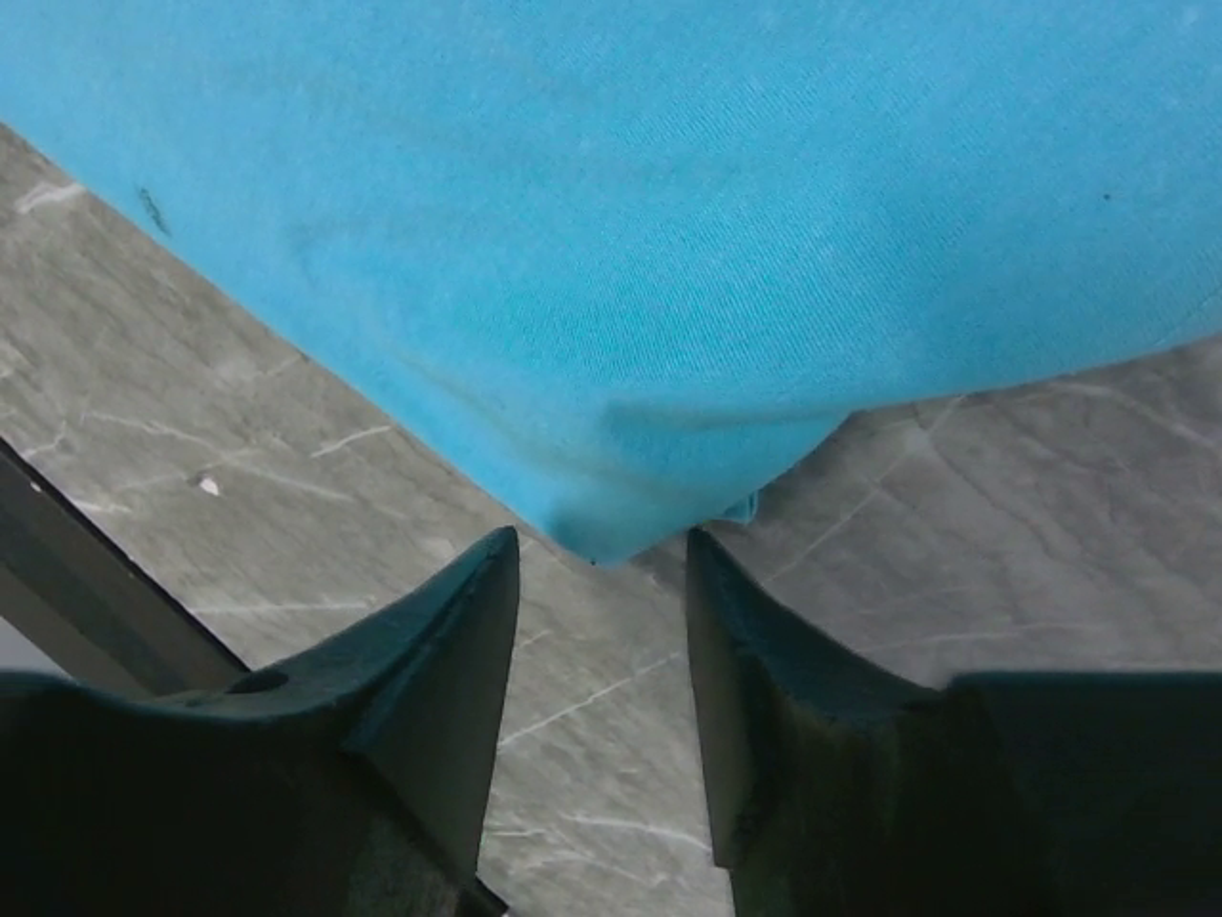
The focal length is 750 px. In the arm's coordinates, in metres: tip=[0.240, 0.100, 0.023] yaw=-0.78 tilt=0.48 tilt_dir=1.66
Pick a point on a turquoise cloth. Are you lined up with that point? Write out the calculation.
Turquoise cloth: at (617, 243)
Where the gripper would land: (598, 547)
Gap right in the picture ≈ 0.000 m
Gap up in the picture ≈ 0.058 m
Picture right, in the arm's axes = (cos(yaw), sin(yaw)) = (cos(-0.78), sin(-0.78)) = (0.711, -0.703)
Picture up, in the arm's axes = (-sin(yaw), cos(yaw)) = (0.703, 0.711)
Move = gap right × picture right + gap up × picture up = 0.000 × (0.711, -0.703) + 0.058 × (0.703, 0.711) = (0.041, 0.041) m
Goal = tip + move = (0.240, 0.100) + (0.041, 0.041) = (0.281, 0.141) m
Distance to move = √(0.041² + 0.041²) = 0.058 m
Lined up (within 0.02 m)? 0.058 ≥ 0.02, so no
